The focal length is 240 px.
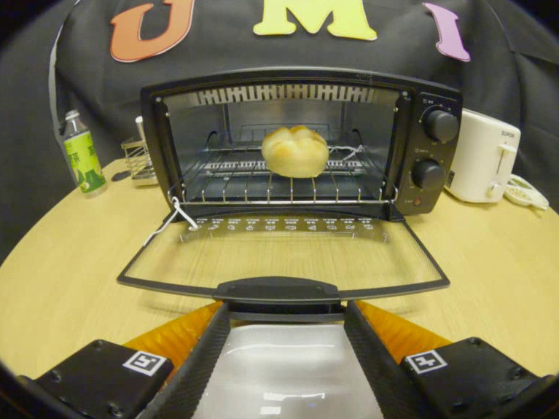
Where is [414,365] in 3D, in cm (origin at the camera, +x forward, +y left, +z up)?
(5.6, -4.7, -6.3)

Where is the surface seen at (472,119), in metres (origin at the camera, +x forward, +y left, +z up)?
(0.225, -0.265, 0.149)

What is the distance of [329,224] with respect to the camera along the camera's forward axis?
0.271 m

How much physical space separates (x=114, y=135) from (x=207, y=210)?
1.935 ft

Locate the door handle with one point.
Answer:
(277, 290)

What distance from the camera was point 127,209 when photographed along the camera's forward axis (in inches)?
13.06

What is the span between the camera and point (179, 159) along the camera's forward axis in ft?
0.809

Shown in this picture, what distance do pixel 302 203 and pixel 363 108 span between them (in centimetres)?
19.4

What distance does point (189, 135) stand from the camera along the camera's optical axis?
0.265 metres

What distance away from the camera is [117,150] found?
596mm

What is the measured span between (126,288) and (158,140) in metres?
0.177

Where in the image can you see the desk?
(56,282)

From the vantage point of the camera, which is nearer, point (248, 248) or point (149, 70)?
point (248, 248)

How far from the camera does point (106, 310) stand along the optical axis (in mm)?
166

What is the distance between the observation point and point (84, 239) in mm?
267

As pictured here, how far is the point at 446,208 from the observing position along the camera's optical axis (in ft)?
0.950

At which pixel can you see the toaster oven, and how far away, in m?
[423,148], 0.201 m

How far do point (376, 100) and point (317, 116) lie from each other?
0.201 meters

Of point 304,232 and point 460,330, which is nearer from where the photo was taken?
point 460,330

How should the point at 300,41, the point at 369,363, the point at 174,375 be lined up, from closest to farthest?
the point at 174,375
the point at 369,363
the point at 300,41
